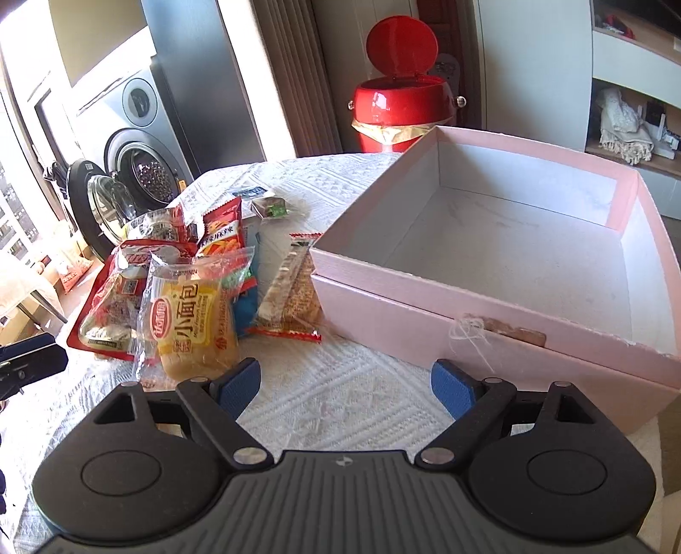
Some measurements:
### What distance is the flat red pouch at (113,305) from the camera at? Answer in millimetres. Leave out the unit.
200

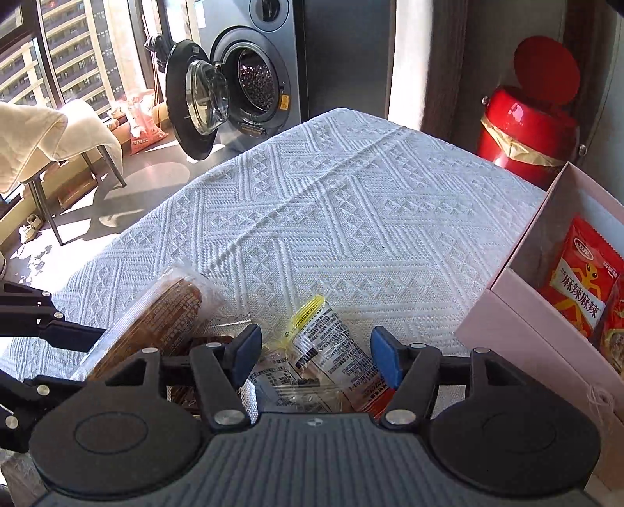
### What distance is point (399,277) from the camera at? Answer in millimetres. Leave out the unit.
193

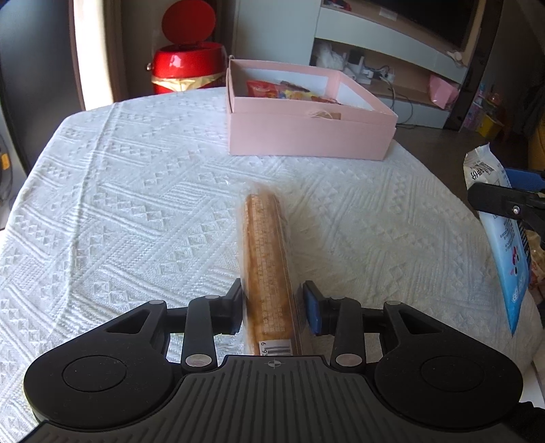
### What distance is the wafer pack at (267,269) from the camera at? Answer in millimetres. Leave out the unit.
139

